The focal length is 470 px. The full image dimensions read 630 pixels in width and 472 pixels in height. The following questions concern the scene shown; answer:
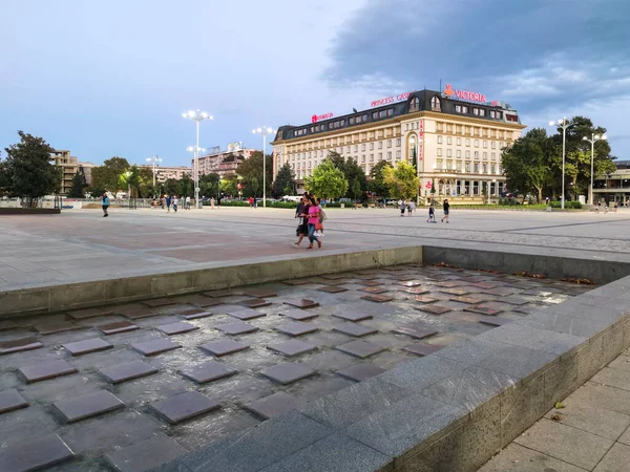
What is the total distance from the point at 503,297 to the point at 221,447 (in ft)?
20.7

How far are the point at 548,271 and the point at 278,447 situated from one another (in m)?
8.82

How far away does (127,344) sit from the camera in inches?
197

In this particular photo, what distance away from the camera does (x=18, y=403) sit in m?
3.54

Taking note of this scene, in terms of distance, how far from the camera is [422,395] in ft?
9.24

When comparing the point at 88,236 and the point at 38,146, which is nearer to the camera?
the point at 88,236

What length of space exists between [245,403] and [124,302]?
3.95 meters

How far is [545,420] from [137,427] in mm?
2807

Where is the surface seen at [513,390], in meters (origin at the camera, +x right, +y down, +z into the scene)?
(1.25, 0.98, 2.97)

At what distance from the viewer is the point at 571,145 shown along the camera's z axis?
64938mm

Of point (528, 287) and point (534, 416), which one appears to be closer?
point (534, 416)

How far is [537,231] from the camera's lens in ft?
65.0

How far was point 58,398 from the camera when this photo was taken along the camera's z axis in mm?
3664

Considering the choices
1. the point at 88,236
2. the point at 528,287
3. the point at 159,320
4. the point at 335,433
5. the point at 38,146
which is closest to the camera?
the point at 335,433

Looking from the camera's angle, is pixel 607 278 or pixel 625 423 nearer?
pixel 625 423

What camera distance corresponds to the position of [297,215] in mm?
13969

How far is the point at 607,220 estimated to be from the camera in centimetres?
3075

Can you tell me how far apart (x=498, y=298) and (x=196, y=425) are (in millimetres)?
5637

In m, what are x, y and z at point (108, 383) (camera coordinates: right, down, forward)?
(-1.74, 1.24, 3.97)

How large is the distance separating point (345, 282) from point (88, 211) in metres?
43.0

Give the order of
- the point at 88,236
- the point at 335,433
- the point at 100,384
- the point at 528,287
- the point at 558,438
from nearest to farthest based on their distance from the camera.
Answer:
the point at 335,433 → the point at 558,438 → the point at 100,384 → the point at 528,287 → the point at 88,236

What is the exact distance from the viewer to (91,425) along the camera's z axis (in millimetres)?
3223

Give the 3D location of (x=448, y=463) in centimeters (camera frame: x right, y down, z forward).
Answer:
(69, 118, 245)
